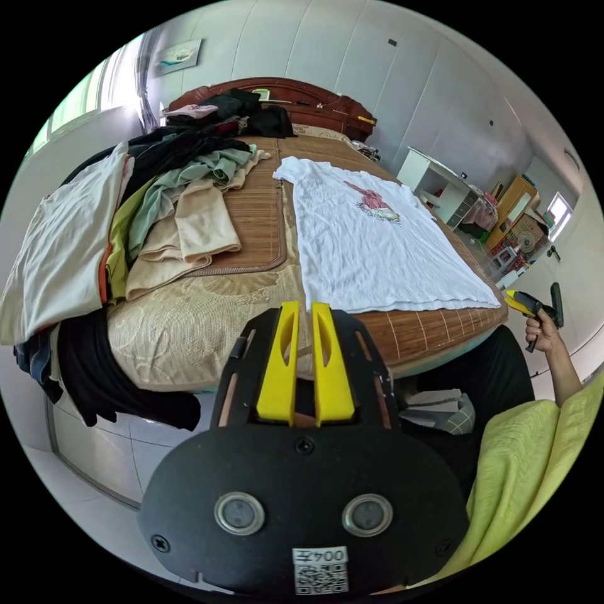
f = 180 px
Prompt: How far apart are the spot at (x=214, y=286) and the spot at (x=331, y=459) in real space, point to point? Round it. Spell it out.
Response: Twenty-seven centimetres.

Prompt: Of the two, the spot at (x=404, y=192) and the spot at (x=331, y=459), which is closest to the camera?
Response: The spot at (x=331, y=459).

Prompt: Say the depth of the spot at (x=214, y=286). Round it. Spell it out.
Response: Twenty-six centimetres.

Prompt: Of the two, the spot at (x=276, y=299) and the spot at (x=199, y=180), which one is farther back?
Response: The spot at (x=199, y=180).

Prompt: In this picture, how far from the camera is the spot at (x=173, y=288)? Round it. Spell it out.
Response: Twenty-five centimetres.

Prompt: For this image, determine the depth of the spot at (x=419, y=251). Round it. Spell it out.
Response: Forty-six centimetres.

